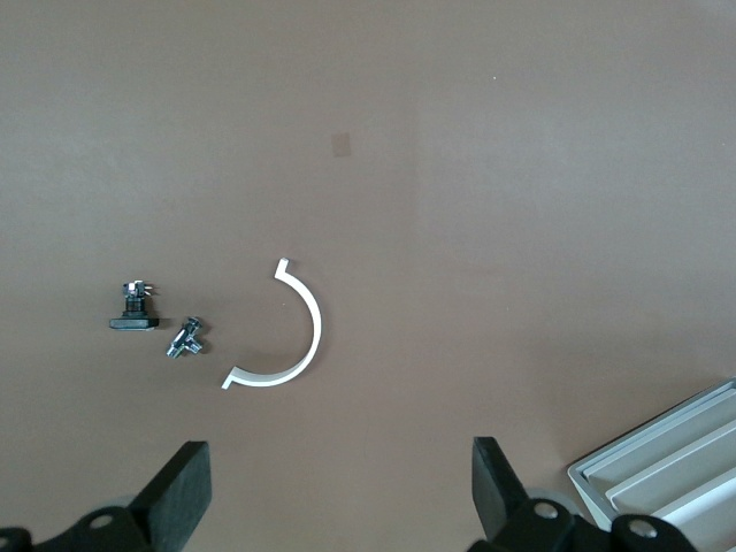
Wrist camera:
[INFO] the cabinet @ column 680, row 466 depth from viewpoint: 0.57 meters
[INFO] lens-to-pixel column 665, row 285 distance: 0.61 meters
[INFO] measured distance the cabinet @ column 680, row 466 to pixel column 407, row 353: 0.38 meters
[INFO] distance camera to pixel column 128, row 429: 0.63 meters
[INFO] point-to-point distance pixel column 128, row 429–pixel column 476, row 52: 0.70 meters
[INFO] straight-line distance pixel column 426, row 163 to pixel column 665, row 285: 0.37 meters
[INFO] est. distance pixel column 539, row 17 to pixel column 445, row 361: 0.46 meters
